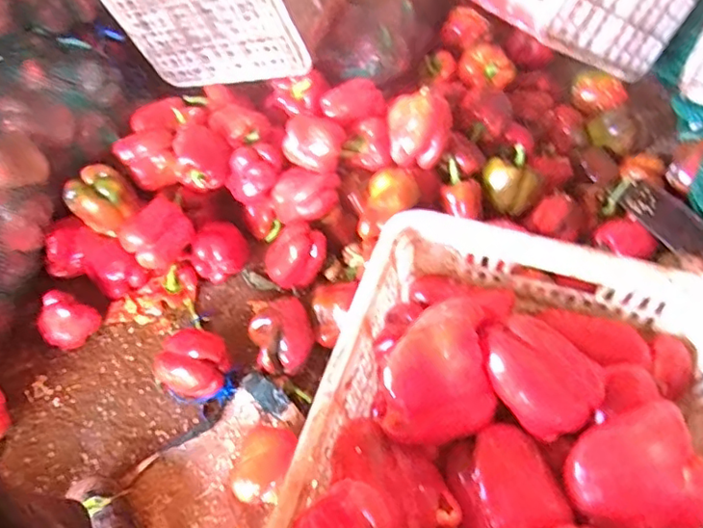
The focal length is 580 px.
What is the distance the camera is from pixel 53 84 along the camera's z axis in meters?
1.00

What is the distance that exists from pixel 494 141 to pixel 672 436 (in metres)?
0.71

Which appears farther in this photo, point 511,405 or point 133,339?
point 133,339

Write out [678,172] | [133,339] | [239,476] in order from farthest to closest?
[678,172] > [133,339] > [239,476]

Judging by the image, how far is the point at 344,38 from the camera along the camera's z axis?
1.15 meters

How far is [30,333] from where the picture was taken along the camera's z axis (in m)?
0.95

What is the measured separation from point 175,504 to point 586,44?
1005 millimetres

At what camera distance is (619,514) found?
49.1 centimetres

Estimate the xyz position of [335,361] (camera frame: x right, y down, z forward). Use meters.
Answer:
(-0.015, 0.092, 0.546)

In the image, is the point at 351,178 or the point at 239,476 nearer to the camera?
the point at 239,476

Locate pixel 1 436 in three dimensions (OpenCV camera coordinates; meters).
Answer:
(-0.494, 0.244, 0.824)

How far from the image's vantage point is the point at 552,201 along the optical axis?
1.01 meters

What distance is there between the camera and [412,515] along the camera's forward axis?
1.710 feet

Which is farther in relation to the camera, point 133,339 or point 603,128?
point 603,128

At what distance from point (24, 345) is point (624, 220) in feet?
3.37

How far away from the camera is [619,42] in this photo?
42.48 inches

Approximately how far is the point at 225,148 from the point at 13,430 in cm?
54.2

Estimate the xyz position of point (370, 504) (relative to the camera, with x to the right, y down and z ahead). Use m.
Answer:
(0.015, 0.195, 0.473)

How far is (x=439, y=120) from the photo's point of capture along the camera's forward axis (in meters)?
0.94

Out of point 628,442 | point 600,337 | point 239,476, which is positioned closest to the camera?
point 628,442

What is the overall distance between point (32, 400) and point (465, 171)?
77.5cm

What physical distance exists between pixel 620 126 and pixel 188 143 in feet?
2.60

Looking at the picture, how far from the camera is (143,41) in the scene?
108.3cm
